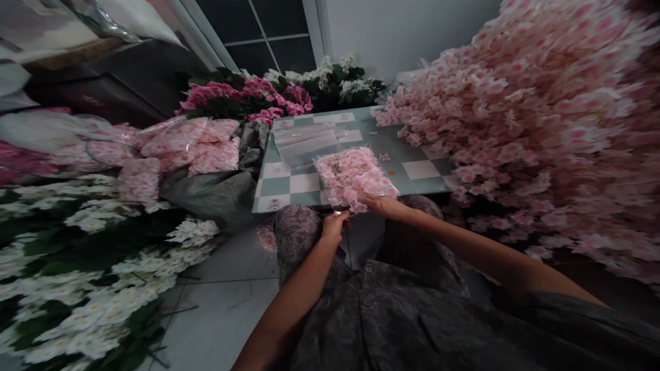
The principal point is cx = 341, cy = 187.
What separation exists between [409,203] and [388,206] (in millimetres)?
118

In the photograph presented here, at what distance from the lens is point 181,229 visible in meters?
0.661

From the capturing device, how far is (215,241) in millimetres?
890

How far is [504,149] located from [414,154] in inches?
9.68

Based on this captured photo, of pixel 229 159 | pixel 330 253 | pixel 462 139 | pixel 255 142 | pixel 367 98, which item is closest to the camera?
pixel 330 253

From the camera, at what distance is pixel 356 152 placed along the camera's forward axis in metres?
0.547

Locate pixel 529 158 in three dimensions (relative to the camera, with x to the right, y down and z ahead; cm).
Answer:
(46.6, -9.5, 40.4)

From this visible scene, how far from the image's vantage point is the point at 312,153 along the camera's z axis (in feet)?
2.173

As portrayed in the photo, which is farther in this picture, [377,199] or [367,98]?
[367,98]

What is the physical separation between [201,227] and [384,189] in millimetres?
809

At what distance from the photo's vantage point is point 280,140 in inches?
28.02

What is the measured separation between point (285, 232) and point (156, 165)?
0.652 metres

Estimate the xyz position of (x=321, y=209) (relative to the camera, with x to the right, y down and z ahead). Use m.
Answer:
(-0.065, 0.092, 0.515)

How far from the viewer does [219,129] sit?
2.245 feet

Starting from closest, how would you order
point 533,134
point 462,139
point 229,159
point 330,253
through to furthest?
point 330,253 < point 533,134 < point 462,139 < point 229,159

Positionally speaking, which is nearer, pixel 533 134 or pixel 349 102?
pixel 533 134

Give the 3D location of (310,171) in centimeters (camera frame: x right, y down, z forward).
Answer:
(-12.0, -8.3, 61.5)

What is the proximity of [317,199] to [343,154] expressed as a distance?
22.0 centimetres

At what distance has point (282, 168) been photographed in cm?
62.3

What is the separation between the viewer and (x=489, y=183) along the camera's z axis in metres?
0.464

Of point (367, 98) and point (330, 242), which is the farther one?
point (367, 98)

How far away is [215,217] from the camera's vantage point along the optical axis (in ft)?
2.509

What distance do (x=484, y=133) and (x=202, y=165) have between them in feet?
3.357
